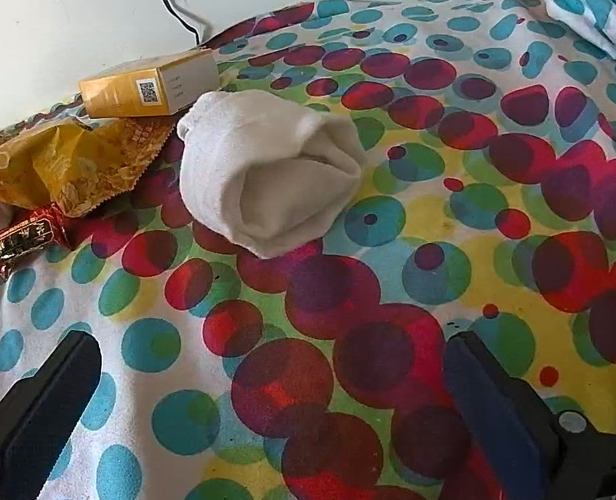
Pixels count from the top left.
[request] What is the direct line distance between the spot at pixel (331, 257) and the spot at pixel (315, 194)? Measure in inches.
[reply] They're about 1.0 in apart.
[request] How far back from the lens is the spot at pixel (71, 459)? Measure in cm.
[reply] Depth: 12.4 cm.
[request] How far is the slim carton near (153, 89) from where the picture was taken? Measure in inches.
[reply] It's roughly 8.3 in from the lens.
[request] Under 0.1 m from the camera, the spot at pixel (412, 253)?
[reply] No.
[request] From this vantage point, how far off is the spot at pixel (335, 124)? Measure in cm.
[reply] Close to 13.9 cm.
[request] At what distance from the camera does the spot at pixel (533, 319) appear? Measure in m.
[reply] Its depth is about 0.118 m.
